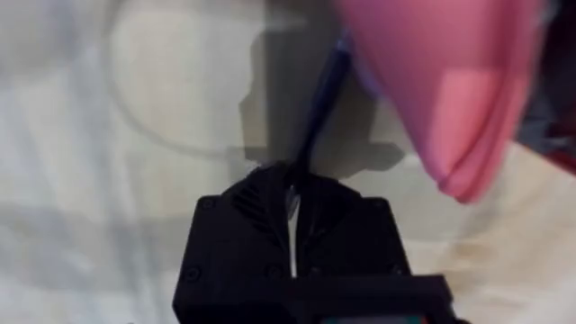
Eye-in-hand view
I need to know which of the surface at x=512, y=216 and the thin dark pen located at x=320, y=99 is farther from the camera. Answer in a sentence. The surface at x=512, y=216 is farther.
What's the camera's distance to the surface at x=119, y=207? Tell me briefly. Close to 9.5 inches.
When you look at this picture and think about how far things are from the camera, which would you say is nearer, the surface at x=101, y=263 or the surface at x=405, y=151? Answer in a sentence. The surface at x=405, y=151 is nearer.
From the camera's point of view, is the surface at x=273, y=95 more than 3 inches away? Write 1 for yes and 0 for no. 1
Find the distance between the surface at x=68, y=264 and the camera. Answer in a sentence. The surface at x=68, y=264 sits about 11.5 inches away.
Kindly provide the distance between the surface at x=512, y=216 and the thin dark pen located at x=320, y=99. Tell me briefly. About 5.9 inches, straight-line.
How far away does the surface at x=211, y=33 sit from the point where this was shot? Tell me briefly. Depth: 6.3 inches.
